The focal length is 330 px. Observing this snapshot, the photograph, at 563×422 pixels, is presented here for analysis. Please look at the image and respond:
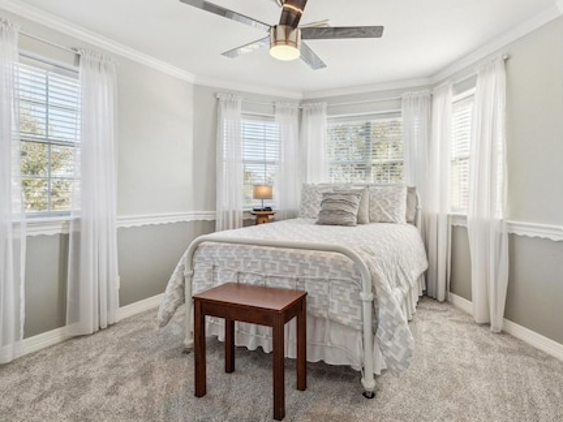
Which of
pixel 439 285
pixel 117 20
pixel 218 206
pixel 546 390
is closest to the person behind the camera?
pixel 546 390

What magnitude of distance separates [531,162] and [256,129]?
10.6ft

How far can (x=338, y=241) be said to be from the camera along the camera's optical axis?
2.30 meters

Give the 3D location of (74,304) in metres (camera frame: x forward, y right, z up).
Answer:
(2.97, -1.67, -0.77)

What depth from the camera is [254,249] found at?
2238 mm

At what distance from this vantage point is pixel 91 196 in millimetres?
3052

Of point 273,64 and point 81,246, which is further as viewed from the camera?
point 273,64

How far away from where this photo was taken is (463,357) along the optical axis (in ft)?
7.26

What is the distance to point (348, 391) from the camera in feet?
6.24

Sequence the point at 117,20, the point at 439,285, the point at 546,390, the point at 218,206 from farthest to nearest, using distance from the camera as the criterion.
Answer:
the point at 218,206, the point at 439,285, the point at 117,20, the point at 546,390

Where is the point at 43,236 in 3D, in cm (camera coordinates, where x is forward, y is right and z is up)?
(287, -184, -20)

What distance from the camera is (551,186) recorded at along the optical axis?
2129 mm

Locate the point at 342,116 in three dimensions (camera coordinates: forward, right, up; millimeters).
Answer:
(4322, 851, 1274)

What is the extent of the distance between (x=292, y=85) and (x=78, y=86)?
230 cm

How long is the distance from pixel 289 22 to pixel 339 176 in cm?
257

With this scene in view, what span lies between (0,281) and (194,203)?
1995 millimetres

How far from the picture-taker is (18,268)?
262 cm

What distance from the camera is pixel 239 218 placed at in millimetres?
4272

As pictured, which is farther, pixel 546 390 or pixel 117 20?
pixel 117 20

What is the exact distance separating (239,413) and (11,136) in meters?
2.43

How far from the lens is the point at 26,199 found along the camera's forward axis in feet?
9.28

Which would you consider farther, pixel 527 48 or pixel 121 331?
pixel 121 331

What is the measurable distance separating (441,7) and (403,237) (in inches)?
72.6
